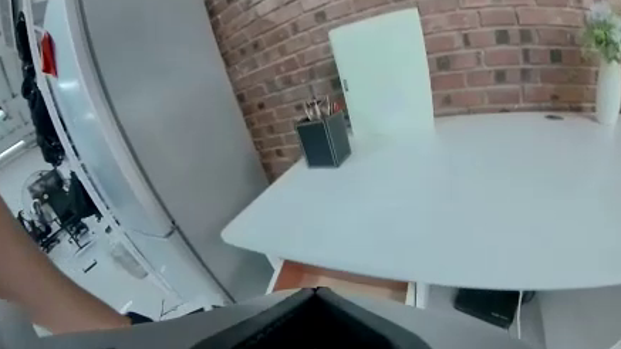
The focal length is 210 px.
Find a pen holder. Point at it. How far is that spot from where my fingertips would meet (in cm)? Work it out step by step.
Where the fingertips would meet: at (311, 281), depth ≈ 10.7 cm
Pen holder: at (323, 138), depth ≈ 46.2 cm
Ahead = object depth - fingertip depth = 46.2 - 10.7 = 35.5 cm
Right of the fingertips ≈ 0.3 cm
Down from the fingertips ≈ -14.6 cm
Straight-line distance = sqrt(ahead^2 + right^2 + down^2) = sqrt(35.5^2 + 0.3^2 + (-14.6)^2) = 38.4 cm
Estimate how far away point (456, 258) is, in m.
0.206
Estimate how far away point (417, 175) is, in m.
0.376
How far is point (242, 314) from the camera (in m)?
0.079
